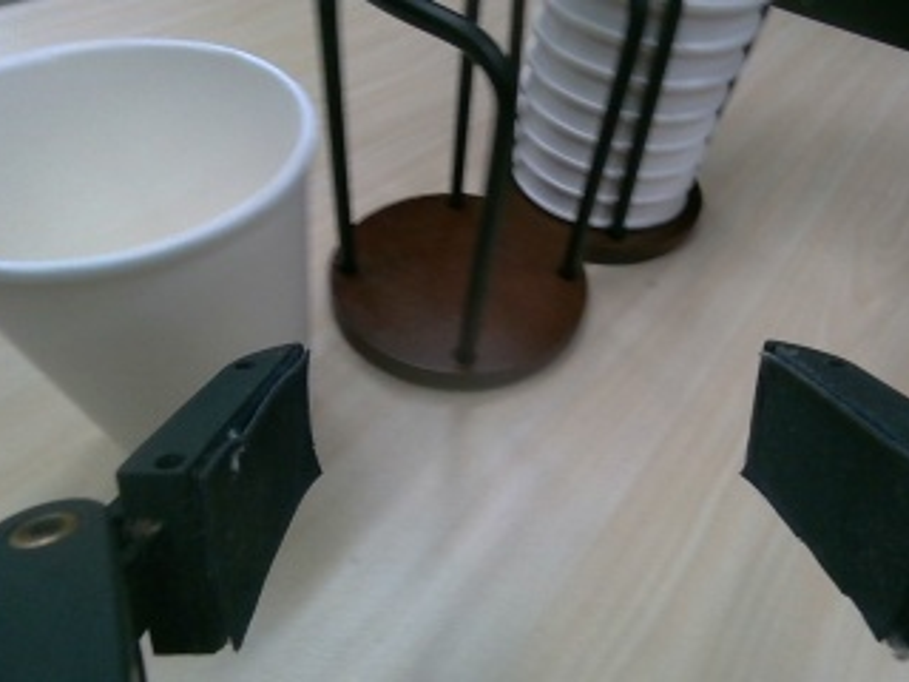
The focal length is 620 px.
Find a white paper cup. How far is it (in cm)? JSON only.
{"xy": [89, 177], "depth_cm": 16.7}
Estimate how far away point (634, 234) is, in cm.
28.1
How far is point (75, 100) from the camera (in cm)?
15.7
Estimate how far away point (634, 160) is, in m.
0.246
